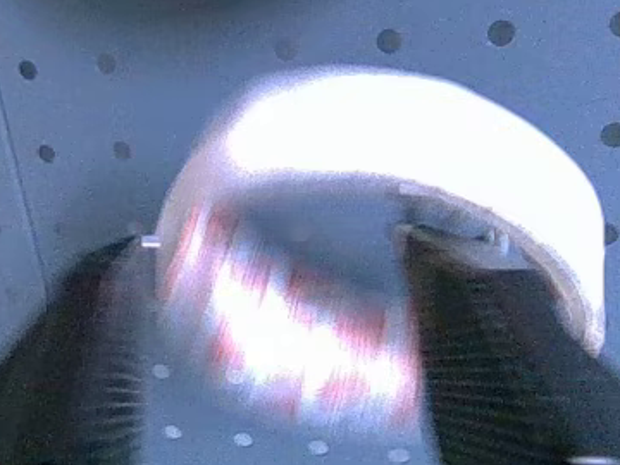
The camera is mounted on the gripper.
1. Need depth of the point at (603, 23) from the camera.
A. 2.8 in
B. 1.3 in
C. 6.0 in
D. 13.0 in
C
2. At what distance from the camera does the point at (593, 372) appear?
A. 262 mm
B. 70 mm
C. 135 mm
B
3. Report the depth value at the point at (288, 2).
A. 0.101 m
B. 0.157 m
B
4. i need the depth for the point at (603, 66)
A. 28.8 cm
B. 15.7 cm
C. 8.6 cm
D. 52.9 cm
B
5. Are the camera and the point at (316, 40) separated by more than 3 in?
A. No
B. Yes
B
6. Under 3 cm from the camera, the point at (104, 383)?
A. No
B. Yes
A
